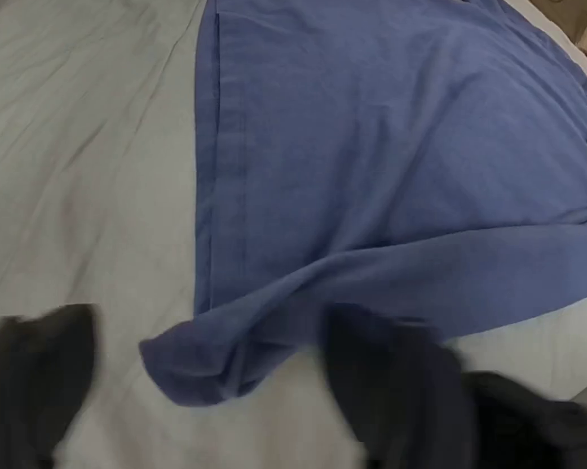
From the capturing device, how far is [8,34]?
0.229 meters

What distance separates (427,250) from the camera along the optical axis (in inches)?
7.63

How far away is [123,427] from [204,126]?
195 millimetres

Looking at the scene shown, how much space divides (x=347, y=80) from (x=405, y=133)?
0.070 metres

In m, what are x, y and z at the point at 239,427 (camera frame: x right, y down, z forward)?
(-0.020, 0.096, 0.142)

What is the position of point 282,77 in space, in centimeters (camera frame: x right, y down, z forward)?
(-0.5, -12.9, 24.4)

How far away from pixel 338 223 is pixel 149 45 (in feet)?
0.776

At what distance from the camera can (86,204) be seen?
0.168 metres

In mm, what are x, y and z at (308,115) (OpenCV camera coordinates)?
(14, -88, 229)

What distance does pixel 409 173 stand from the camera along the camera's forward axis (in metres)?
0.221

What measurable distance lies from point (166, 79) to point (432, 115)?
23.2cm

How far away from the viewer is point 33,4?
26.5 centimetres

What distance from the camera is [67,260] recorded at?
5.98 inches

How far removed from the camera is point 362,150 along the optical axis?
8.71 inches

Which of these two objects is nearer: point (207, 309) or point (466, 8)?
point (207, 309)

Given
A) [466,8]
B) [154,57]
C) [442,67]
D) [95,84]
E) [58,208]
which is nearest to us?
[58,208]

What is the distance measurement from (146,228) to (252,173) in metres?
0.074

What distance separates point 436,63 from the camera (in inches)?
11.78

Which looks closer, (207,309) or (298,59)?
(207,309)

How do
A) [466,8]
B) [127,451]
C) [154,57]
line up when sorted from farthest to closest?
[466,8], [154,57], [127,451]

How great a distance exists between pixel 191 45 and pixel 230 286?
225 mm

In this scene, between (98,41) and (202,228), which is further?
(98,41)

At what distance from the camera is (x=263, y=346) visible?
158 millimetres
